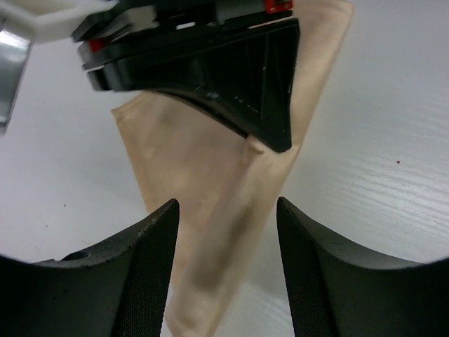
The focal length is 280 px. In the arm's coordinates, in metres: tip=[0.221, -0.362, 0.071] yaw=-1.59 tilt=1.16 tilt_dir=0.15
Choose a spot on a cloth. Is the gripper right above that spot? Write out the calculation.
Cloth: pixel (225, 219)
Spot straight below the gripper: (243, 209)
Error right in the image ≈ -0.012 m
Error up in the image ≈ -0.006 m
Image right, in the arm's axes = (cos(yaw), sin(yaw)) = (cos(-1.59), sin(-1.59)) = (-0.019, -1.000)
Image up, in the arm's axes = (-sin(yaw), cos(yaw)) = (1.000, -0.019)
Move = error right × image right + error up × image up = -0.012 × (-0.019, -1.000) + (-0.006) × (1.000, -0.019) = (-0.006, 0.012) m
New position = tip + move = (0.221, -0.362) + (-0.006, 0.012) = (0.215, -0.350) m
Length of the move = √((-0.006)² + 0.012²) = 0.013 m
Lined up (within 0.02 m)? 0.013 < 0.02, so yes
